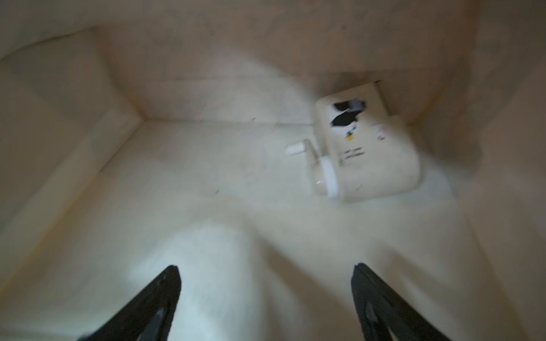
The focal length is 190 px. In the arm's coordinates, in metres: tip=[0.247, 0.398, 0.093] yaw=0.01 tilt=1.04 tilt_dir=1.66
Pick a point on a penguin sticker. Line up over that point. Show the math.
Penguin sticker: pixel (345, 110)
Going straight down, the gripper lands at: (279, 283)
Error right in the picture ≈ 0.065 m
Error up in the picture ≈ 0.120 m
Picture right, in the arm's axes = (cos(yaw), sin(yaw)) = (cos(0.01), sin(0.01)) = (1.000, 0.010)
Picture up, in the arm's axes = (-sin(yaw), cos(yaw)) = (-0.010, 1.000)
Move = error right * picture right + error up * picture up = 0.065 * (1.000, 0.010) + 0.120 * (-0.010, 1.000) = (0.064, 0.121) m
New position = tip + move = (0.247, 0.398) + (0.064, 0.121) = (0.311, 0.519) m
Length of the move = sqrt(0.064^2 + 0.121^2) = 0.137 m
Lined up before the move (within 0.02 m)? 0.137 >= 0.02, so no
